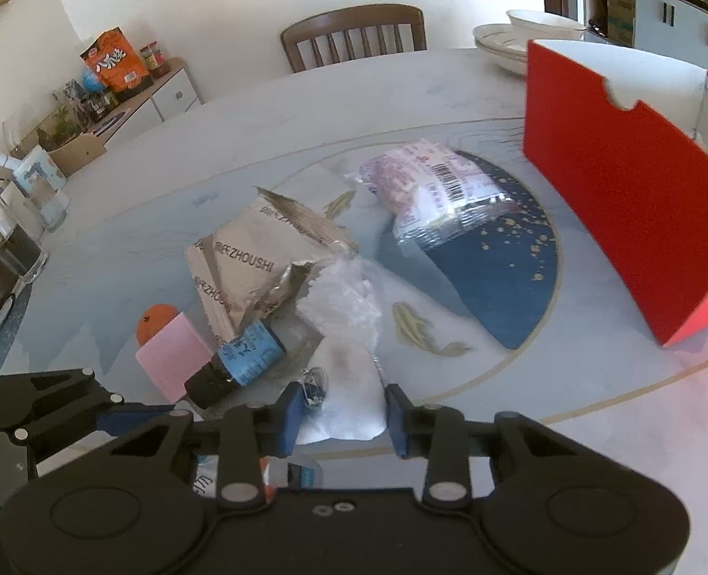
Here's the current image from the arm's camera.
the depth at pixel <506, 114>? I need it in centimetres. 32 cm
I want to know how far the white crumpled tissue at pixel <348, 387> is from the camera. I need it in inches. 5 in
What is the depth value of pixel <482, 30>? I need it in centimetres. 40 cm
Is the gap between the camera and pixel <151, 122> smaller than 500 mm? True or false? False
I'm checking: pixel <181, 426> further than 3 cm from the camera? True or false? True
